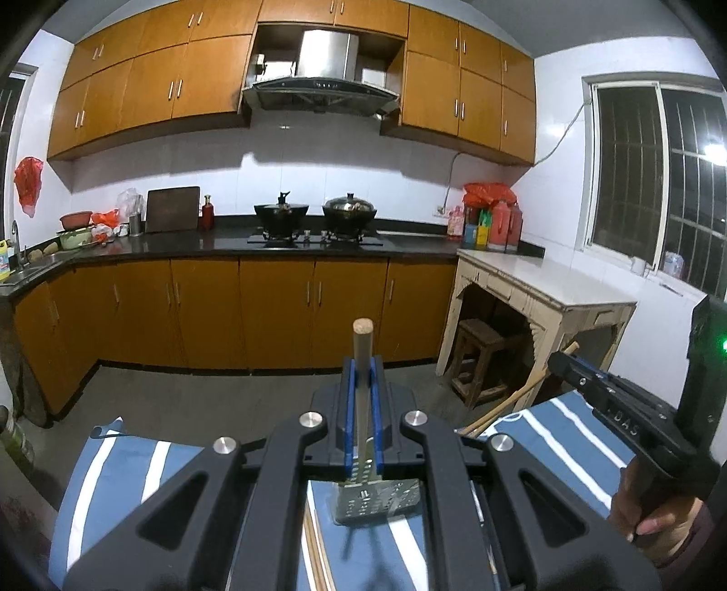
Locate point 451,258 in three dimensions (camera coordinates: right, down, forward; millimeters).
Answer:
(500, -214, 1502)

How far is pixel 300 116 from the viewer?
4.985 feet

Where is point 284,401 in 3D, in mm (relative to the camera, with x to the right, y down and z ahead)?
(-412, 549, 1353)

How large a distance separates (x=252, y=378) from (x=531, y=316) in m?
1.460

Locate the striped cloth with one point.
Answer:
(118, 464)

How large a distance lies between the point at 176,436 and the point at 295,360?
2.617 feet

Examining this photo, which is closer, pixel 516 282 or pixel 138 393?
pixel 516 282

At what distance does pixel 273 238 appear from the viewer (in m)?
1.435

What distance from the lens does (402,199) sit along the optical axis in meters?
1.888

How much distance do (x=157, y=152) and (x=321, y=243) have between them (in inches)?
55.12

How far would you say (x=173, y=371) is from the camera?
1.393 meters

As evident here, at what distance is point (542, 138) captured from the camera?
4.907 feet

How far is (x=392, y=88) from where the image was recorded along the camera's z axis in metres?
1.405

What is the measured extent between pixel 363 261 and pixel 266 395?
88.1 cm

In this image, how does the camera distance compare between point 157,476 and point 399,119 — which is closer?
point 157,476

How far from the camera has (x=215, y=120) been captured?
1.218 metres

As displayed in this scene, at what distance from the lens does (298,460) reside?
6.1 cm

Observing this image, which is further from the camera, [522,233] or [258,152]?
[522,233]
